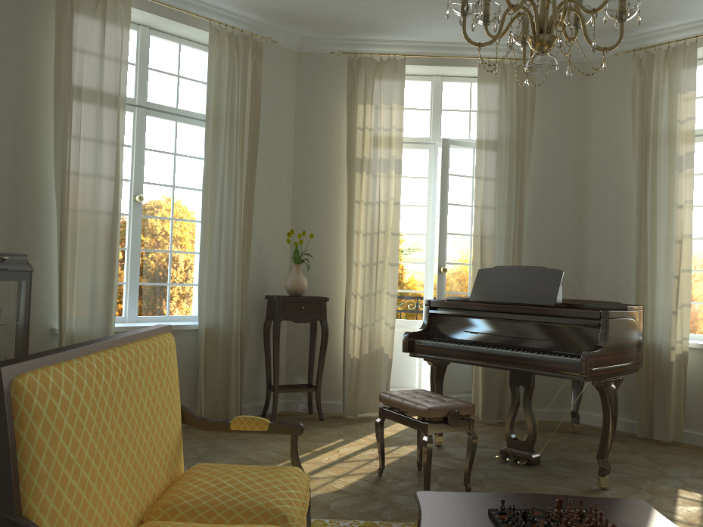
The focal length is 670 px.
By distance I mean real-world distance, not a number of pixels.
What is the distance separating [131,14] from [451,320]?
3594 mm

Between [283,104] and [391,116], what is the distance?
3.43 feet

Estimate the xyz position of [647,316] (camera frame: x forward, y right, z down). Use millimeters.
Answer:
(5817, 2587, 463)

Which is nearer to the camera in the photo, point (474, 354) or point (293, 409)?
point (474, 354)

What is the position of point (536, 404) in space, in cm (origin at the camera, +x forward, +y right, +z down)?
(643, 178, 135)

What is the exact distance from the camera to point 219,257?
18.9 feet

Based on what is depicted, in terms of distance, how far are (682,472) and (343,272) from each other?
10.9 feet

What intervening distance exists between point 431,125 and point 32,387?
573 cm

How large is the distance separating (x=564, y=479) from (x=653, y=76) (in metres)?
3.59

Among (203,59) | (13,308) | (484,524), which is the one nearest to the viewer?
(484,524)

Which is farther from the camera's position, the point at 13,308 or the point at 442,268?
the point at 442,268

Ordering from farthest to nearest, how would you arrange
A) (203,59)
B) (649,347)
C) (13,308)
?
1. (203,59)
2. (649,347)
3. (13,308)

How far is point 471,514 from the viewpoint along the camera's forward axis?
92.5 inches

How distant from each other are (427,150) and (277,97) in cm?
160

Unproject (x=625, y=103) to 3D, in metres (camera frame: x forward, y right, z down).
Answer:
(6.17, 2.54, -1.48)

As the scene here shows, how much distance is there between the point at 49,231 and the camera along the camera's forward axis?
496 cm

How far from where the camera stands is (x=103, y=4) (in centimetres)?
501

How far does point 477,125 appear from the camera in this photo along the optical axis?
249 inches

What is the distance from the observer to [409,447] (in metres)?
5.22

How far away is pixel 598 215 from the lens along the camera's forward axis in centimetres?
632

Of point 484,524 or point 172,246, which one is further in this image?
point 172,246

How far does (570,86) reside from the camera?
6.48 meters
